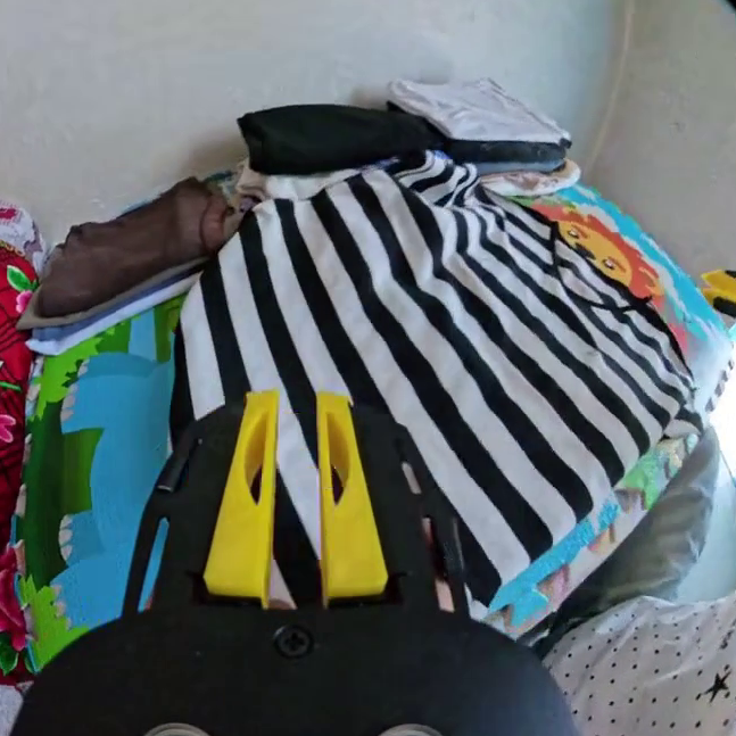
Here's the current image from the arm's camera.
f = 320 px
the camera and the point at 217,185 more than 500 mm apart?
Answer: yes
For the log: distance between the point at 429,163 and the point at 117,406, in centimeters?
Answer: 80.6
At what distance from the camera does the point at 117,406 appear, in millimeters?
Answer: 401
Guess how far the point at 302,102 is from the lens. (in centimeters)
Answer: 79.3
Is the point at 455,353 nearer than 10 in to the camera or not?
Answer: no
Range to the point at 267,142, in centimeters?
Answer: 56.2
